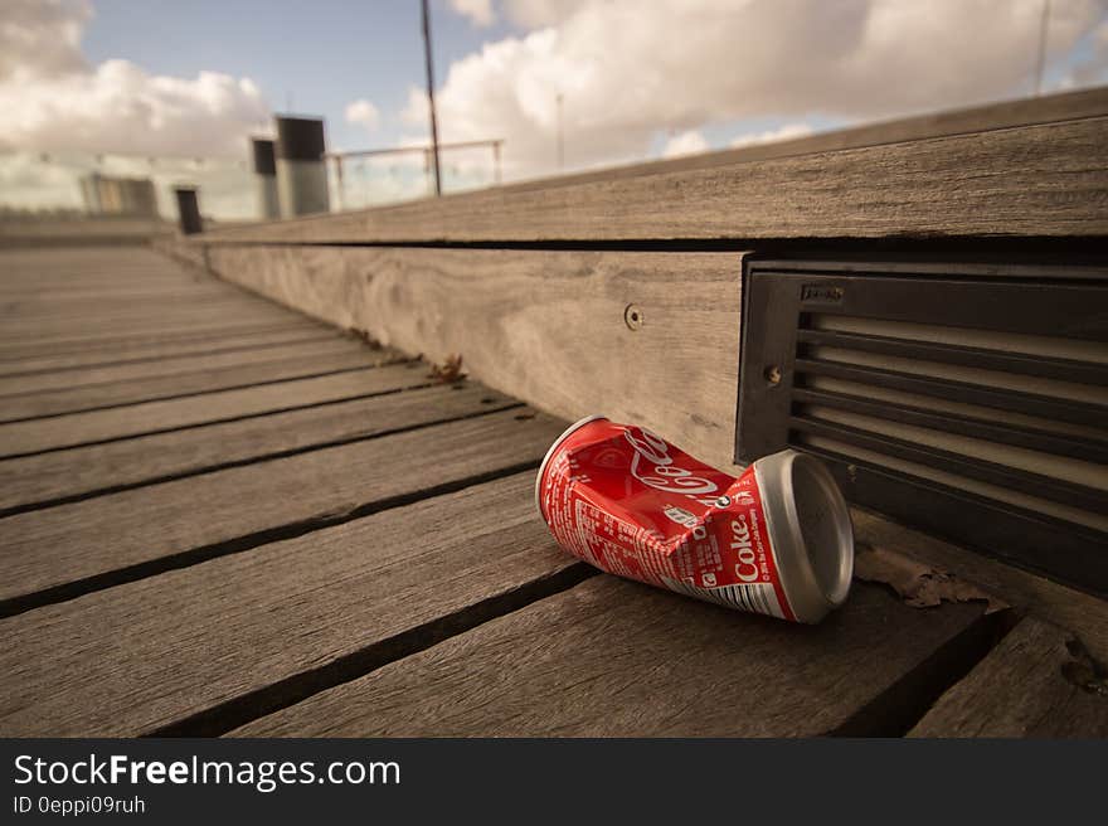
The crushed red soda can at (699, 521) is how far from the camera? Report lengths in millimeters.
229

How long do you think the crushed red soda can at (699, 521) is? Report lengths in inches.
4.2

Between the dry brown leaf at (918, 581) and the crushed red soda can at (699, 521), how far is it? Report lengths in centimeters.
8.3

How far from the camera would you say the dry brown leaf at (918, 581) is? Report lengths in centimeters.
24.8

